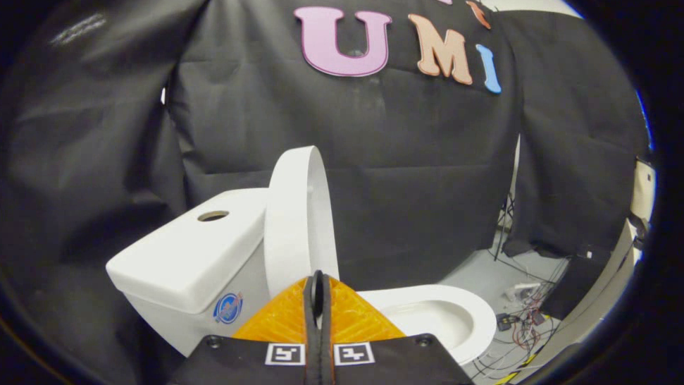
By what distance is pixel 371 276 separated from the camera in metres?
0.852

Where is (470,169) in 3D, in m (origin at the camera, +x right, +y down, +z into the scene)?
(0.533, -0.107, 0.850)

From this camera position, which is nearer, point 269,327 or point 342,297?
point 269,327

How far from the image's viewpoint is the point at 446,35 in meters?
0.629

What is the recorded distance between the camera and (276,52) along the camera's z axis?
0.524 m

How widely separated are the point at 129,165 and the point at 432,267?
3.756 ft

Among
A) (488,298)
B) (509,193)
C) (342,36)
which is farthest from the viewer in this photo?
(509,193)

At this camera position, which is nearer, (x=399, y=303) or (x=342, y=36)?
(x=399, y=303)

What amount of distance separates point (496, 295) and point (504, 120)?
96.1 centimetres

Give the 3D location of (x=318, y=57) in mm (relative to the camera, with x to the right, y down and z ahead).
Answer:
(-61, -449, 560)

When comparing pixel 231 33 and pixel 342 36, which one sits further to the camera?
pixel 342 36

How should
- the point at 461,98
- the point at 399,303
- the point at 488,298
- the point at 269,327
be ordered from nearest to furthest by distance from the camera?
the point at 269,327
the point at 399,303
the point at 461,98
the point at 488,298

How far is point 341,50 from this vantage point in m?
0.568

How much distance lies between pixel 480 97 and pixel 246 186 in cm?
98.4

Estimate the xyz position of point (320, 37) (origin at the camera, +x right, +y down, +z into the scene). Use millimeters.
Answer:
(-51, -531, 537)

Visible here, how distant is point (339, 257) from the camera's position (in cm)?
77.5

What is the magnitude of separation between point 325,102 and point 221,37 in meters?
0.403

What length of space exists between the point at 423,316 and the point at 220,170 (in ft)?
2.200

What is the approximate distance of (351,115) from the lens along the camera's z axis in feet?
2.107

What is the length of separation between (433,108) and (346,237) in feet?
1.953

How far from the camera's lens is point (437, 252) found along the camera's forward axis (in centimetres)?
93.6

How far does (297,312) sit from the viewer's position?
0.096 metres

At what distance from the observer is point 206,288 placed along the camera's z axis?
0.498ft
